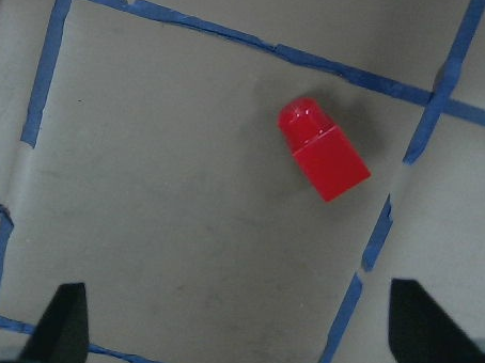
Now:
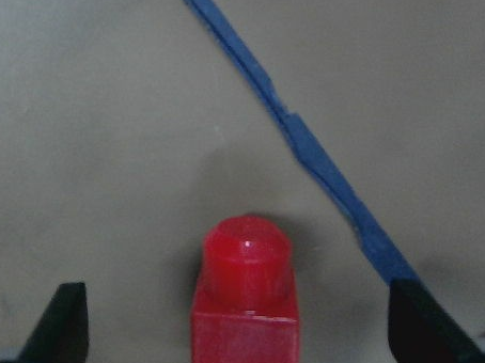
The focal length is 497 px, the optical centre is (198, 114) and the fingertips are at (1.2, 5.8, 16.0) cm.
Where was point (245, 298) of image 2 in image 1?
[309, 133]
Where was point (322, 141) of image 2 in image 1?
[298, 48]
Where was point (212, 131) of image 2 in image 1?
[248, 77]
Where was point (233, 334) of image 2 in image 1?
[315, 151]
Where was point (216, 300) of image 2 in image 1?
[298, 142]
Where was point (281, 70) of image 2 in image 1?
[258, 30]
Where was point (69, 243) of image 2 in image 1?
[221, 176]
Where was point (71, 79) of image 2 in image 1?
[173, 99]
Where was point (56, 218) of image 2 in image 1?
[206, 167]
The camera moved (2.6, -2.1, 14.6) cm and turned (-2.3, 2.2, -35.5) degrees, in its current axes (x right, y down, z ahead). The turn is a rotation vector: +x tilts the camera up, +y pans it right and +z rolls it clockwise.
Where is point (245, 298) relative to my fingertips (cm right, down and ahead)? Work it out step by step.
In image 1: (309, 133)
Lens distortion: small
With the camera's turn undone = (309, 133) rotated by (2.3, -2.2, 35.5) degrees = (265, 169)
Disparity in y = 169 - 298 = -129 px
Pixels from centre = 169 - 114 = 55 px
Depth = (focal length * move down - pixels from centre * move ahead) / disparity = (497 * (-2.1) - 55 * 14.6) / (-129) = (-1043.7 - 803) / (-129) = -1846.7 / (-129) = 14.3 cm
Right of the camera = (x - centre x) * depth / focal length = (245 - 198) * 14.3 / 497 = 1.4 cm
Down from the camera = (y - centre y) * depth / focal length = (298 - 114) * 14.3 / 497 = 5.3 cm
From the fingertips = (right, down, depth) - fingertips = (1.4, 5.3, 14.3) - (1.2, 5.8, 16.0) = (0.2, -0.5, -1.7) cm
Between the fingers? yes
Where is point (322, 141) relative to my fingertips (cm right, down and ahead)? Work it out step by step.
In image 1: (298, 48)
Lens distortion: small
With the camera's turn undone = (298, 48) rotated by (2.3, -2.2, 35.5) degrees = (305, 94)
Disparity in y = 94 - 141 = -47 px
Pixels from centre = 94 - 114 = -20 px
Depth = (focal length * move down - pixels from centre * move ahead) / disparity = (497 * (-2.1) - (-20) * 14.6) / (-47) = (-1043.7 - (-292)) / (-47) = -751.7 / (-47) = 16.0 cm
Right of the camera = (x - centre x) * depth / focal length = (322 - 198) * 16.0 / 497 = 4.0 cm
Down from the camera = (y - centre y) * depth / focal length = (141 - 114) * 16.0 / 497 = 0.9 cm
From the fingertips = (right, down, depth) - fingertips = (4.0, 0.9, 16.0) - (1.2, 5.8, 16.0) = (2.8, -4.9, 0.0) cm
Between the fingers? no
